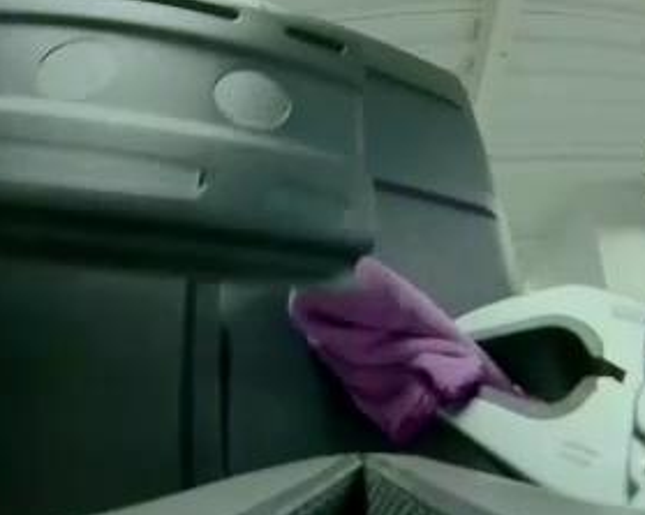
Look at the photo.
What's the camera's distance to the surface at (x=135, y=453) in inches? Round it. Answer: Approximately 5 in.
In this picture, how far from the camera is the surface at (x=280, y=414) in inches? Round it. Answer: I'd estimate 7 in.
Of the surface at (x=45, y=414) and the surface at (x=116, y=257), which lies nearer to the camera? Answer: Closer: the surface at (x=116, y=257)
